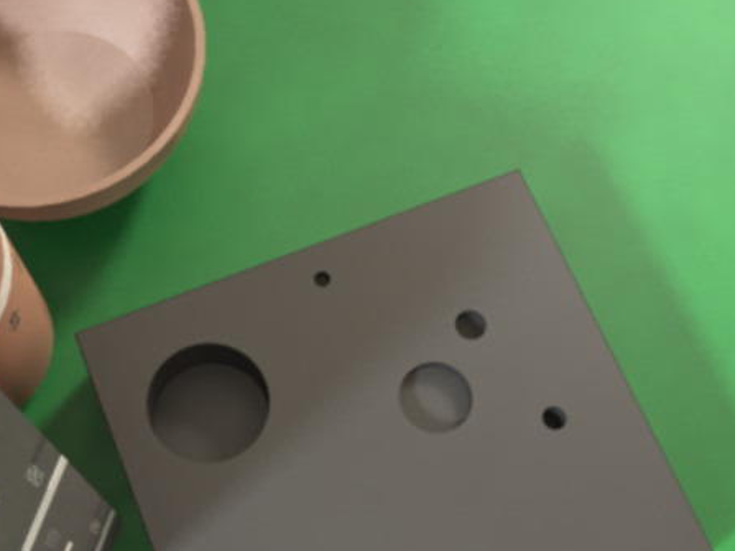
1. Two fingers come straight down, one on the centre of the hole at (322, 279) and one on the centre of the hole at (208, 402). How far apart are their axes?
4.4 centimeters.
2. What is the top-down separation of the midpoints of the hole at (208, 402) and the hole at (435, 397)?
5.7 centimeters.
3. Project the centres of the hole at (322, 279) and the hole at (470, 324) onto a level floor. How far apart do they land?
4.0 centimeters.
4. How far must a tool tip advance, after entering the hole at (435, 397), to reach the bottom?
0.5 centimeters.
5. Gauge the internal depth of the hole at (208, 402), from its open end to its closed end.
2.0 centimeters.
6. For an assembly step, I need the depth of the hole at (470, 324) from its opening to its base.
0.6 centimeters.
